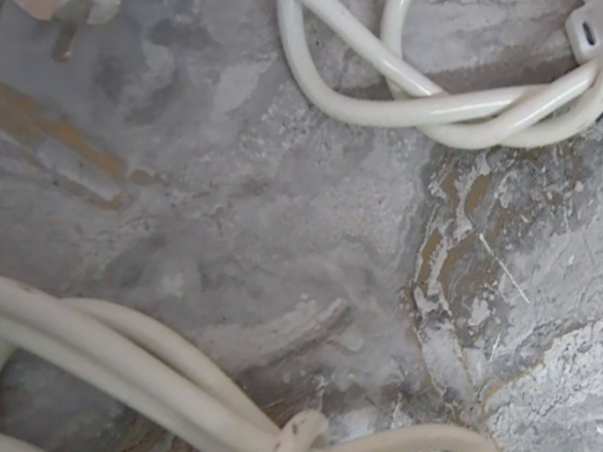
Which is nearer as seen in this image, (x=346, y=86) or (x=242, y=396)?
(x=242, y=396)

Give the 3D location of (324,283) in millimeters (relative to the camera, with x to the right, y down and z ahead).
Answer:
(7, 16, 179)

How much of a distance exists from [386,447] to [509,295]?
0.203ft

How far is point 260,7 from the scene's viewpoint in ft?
0.63

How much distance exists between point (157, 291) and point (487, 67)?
0.12 m

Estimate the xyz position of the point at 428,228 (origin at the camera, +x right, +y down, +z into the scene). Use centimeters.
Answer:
(3.8, 0.0, 18.3)

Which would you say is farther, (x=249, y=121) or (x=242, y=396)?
(x=249, y=121)

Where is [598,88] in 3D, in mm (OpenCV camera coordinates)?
(82, -38, 160)

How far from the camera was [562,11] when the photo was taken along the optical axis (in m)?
0.20

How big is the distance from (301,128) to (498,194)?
0.200 ft

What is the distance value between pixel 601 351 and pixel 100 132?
0.510 feet

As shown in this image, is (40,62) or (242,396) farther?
(40,62)

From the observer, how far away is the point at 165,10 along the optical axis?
0.19 meters

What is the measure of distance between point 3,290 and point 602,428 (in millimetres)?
166

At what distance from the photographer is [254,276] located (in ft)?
0.59

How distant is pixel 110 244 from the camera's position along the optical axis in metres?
0.18

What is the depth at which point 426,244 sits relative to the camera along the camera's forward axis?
18.2cm

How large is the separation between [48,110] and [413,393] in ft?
0.38

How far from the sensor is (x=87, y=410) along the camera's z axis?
174 millimetres

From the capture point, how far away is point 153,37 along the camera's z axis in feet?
0.62

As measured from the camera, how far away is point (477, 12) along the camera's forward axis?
0.20 metres
